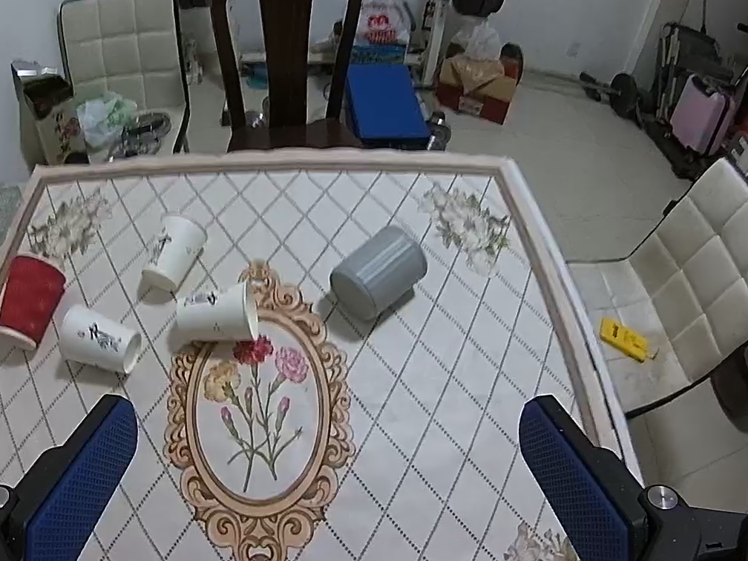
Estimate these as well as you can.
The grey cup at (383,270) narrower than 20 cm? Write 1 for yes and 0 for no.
1
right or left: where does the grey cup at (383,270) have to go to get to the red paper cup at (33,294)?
left
